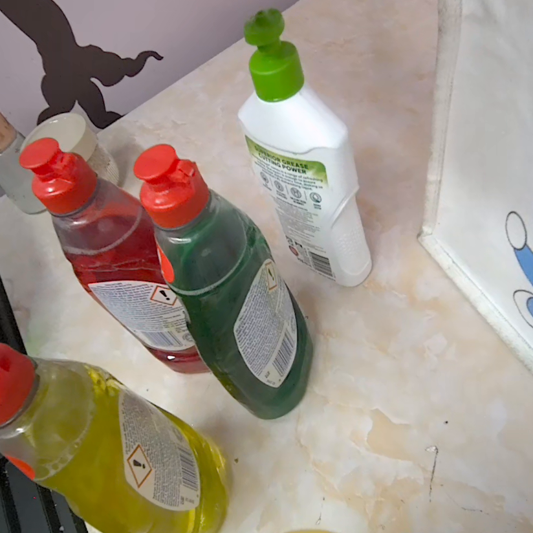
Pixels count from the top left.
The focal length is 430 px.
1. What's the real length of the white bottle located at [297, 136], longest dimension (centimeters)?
Along its longest axis, the white bottle located at [297, 136] measures 19.5 centimeters.
